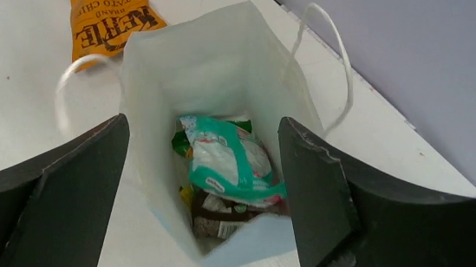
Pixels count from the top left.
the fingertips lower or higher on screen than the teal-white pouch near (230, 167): higher
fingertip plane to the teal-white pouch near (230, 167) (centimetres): 9.2
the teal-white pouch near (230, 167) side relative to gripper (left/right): right
